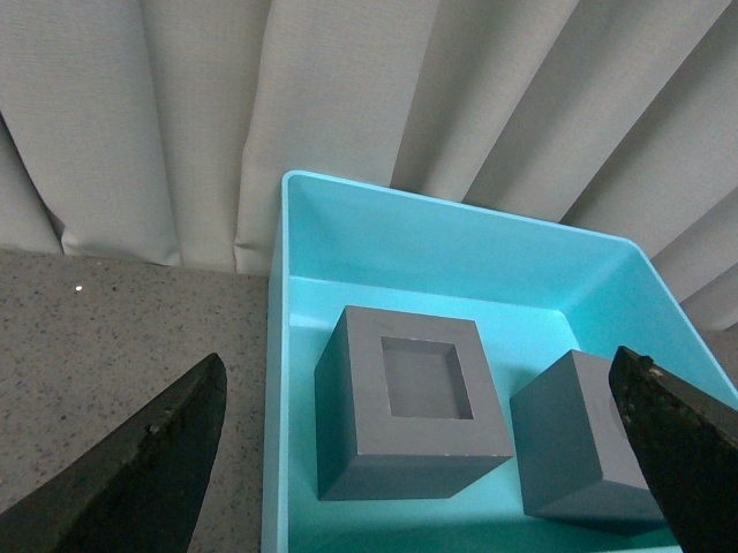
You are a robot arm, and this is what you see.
Query: Which is closer to the manipulator's fingertips, the box near (x=547, y=290) or the square-recess cube near (x=411, y=426)?
Result: The square-recess cube.
